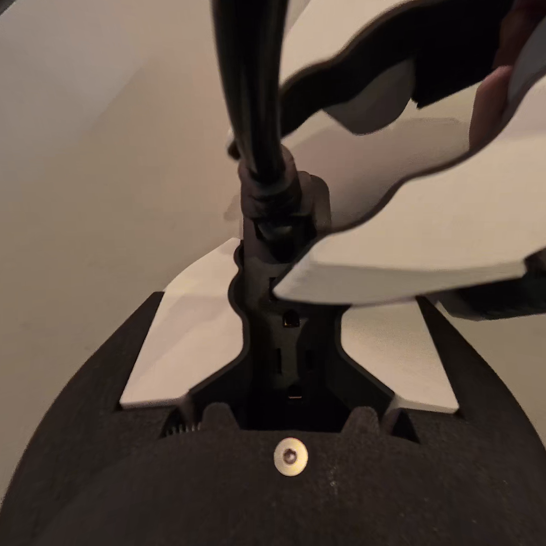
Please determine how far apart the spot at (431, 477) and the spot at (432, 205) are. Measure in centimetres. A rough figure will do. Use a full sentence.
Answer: In the real scene, the spot at (431, 477) and the spot at (432, 205) are separated by 5cm, point to point.
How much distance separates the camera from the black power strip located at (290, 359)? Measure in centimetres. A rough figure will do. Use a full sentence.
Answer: The estimated depth of the black power strip located at (290, 359) from the camera is 10cm.
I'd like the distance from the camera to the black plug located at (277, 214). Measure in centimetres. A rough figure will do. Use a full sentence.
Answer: Measured from the camera, the black plug located at (277, 214) is 8cm away.
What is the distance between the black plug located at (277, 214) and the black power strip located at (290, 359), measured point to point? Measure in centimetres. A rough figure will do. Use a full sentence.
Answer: Going straight from the black plug located at (277, 214) to the black power strip located at (290, 359) covers 5cm.
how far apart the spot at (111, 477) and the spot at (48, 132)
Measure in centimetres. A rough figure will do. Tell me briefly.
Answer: Straight-line distance, the spot at (111, 477) to the spot at (48, 132): 19cm.
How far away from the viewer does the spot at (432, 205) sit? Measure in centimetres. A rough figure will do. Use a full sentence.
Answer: Judging by eye, the spot at (432, 205) is 5cm from the camera.
